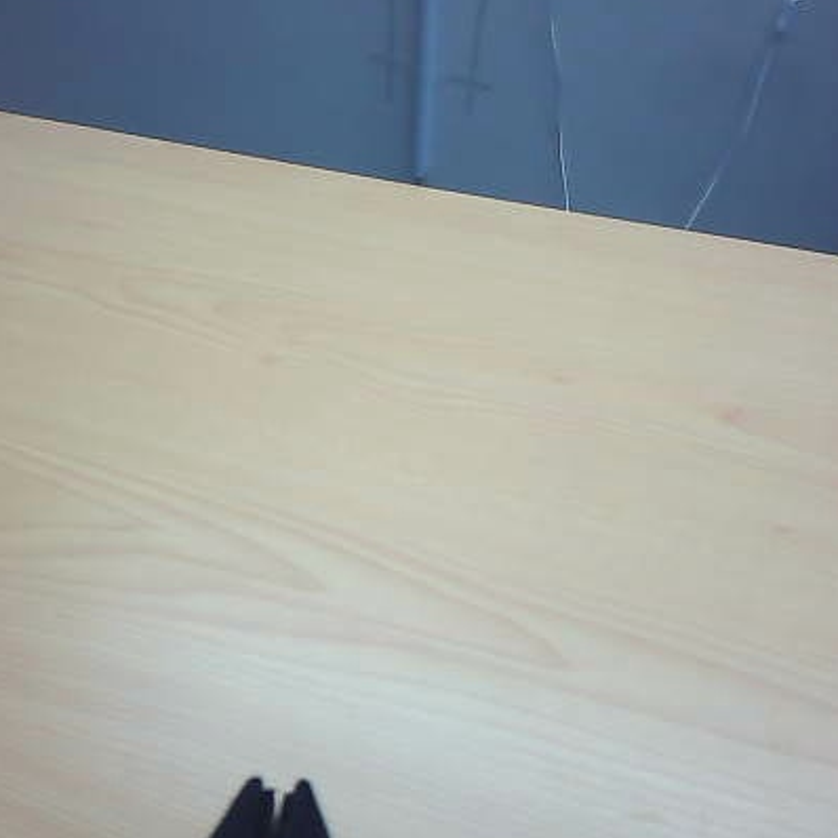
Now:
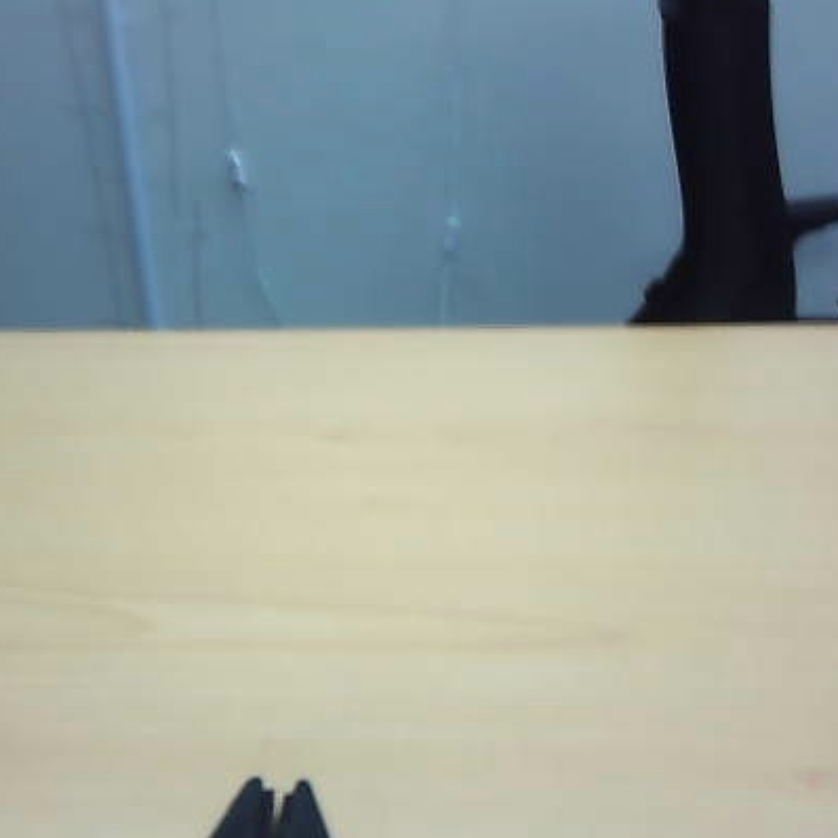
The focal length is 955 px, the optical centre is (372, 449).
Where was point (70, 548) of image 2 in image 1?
[464, 526]
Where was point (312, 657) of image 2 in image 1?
[730, 749]
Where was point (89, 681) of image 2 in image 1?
[507, 719]
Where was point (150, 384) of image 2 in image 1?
[516, 290]
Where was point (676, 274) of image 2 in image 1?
out of view
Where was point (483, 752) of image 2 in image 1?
out of view
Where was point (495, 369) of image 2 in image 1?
out of view
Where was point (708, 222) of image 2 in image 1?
out of view
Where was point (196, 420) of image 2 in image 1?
[571, 357]
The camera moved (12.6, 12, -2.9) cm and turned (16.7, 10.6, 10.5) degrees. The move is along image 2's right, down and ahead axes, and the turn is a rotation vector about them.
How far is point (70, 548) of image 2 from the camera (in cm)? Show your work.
Match in image 1: (464, 526)
Lens distortion: small
Corrected for the turn = (464, 526) rotated by (-16.7, -10.6, -10.5) degrees = (327, 817)
Disparity in y = 817 - 548 = 269 px
Pixels from centre = 817 - 449 = 368 px
Depth = (focal length * move down - pixels from centre * move ahead) / disparity = (955 * 12 - 368 * (-2.9)) / 269 = (11460 - (-1067.2)) / 269 = 12527.2 / 269 = 46.6 cm
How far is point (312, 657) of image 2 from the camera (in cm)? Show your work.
Match in image 1: (730, 749)
Lens distortion: small
Corrected for the turn = (730, 749) rotated by (-16.7, -10.6, -10.5) degrees = (651, 1000)
Disparity in y = 1000 - 657 = 343 px
Pixels from centre = 1000 - 449 = 551 px
Depth = (focal length * move down - pixels from centre * move ahead) / disparity = (955 * 12 - 551 * (-2.9)) / 343 = (11460 - (-1597.9)) / 343 = 13057.9 / 343 = 38.1 cm
